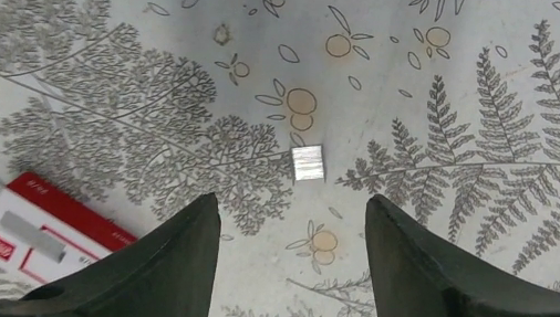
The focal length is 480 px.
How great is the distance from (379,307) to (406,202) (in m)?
0.070

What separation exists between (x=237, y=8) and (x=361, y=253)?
10.8 centimetres

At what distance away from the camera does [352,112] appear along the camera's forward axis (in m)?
0.174

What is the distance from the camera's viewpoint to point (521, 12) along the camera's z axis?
15.4 cm

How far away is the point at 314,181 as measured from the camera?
0.187 metres

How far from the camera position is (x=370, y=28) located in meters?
0.162

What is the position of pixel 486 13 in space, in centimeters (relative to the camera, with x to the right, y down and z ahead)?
(6.9, -4.8, 15.5)

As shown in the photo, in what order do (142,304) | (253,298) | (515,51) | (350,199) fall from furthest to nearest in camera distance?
(253,298) → (350,199) → (515,51) → (142,304)

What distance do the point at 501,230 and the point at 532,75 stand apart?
0.062m

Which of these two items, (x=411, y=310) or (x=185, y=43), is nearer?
(x=411, y=310)

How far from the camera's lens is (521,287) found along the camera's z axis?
7.6 cm

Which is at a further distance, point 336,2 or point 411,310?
point 336,2

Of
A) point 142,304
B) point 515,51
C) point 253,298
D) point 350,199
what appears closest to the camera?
point 142,304

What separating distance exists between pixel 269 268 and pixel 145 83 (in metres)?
0.092

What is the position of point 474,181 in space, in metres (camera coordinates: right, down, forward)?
(0.074, 0.009, 0.179)

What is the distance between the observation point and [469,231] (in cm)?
18.8

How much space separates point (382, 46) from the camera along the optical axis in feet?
0.537

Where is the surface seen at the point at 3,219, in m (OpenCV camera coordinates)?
(-0.109, 0.024, 0.192)

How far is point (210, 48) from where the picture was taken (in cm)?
17.1

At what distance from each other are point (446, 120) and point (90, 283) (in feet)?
0.438

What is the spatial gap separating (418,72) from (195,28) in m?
0.080

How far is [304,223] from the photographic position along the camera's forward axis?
19.5 centimetres

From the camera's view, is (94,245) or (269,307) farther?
(269,307)
